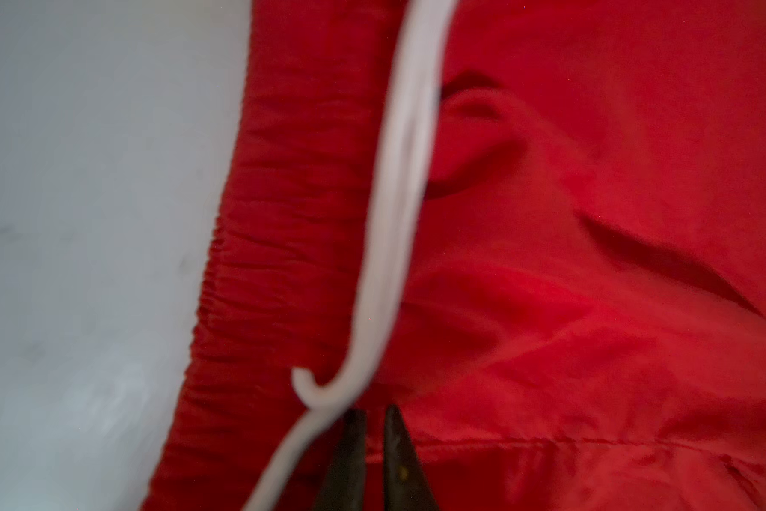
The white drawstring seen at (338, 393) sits 1.6 centimeters from the gripper's fingertips.
